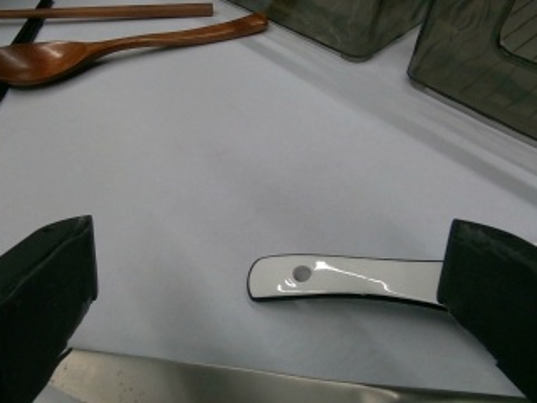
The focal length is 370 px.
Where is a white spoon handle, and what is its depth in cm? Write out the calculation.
Position in the image: (343, 279)
Edges: (344, 294), (345, 257)
Size in pixels = sqrt((345 - 344)**2 + (294 - 257)**2) = 37 px
Real size ~ 1.2 cm
Depth = focal length * real size / size in pixels = 370 * 1.2 / 37 = 12.0 cm
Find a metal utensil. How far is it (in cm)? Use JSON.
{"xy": [227, 383], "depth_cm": 10.9}
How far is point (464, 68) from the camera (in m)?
0.164
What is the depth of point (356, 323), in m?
0.121
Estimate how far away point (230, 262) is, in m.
0.140
